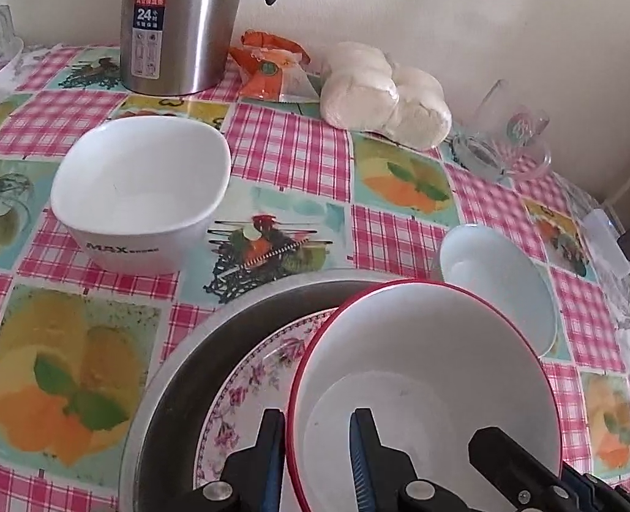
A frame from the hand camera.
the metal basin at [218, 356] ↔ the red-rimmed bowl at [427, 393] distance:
3.9 inches
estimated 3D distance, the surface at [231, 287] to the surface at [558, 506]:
8.7 inches
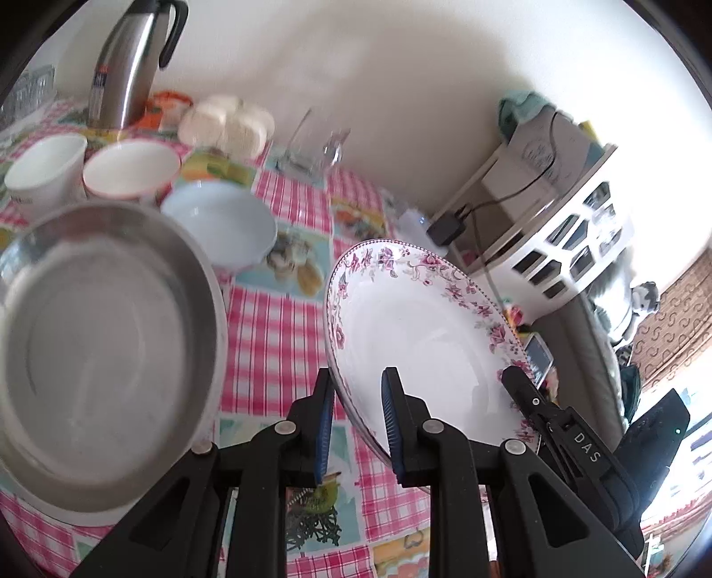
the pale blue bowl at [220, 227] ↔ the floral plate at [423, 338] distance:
8.5 inches
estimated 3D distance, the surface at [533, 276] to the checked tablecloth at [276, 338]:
23.4 inches
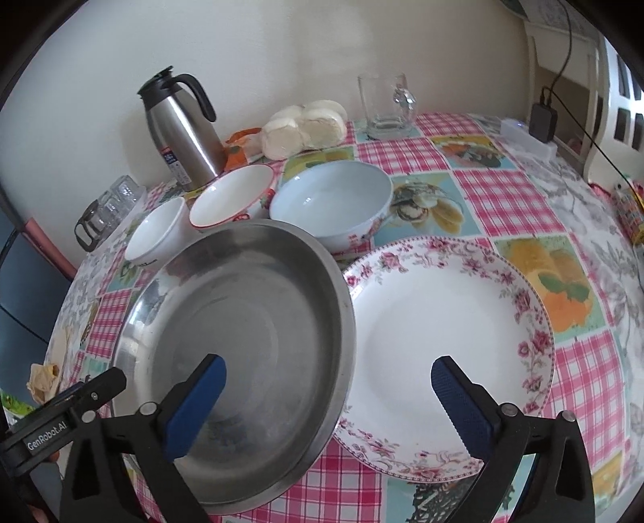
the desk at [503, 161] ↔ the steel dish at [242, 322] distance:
16.0 inches
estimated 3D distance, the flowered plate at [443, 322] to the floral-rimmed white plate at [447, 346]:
0.8 inches
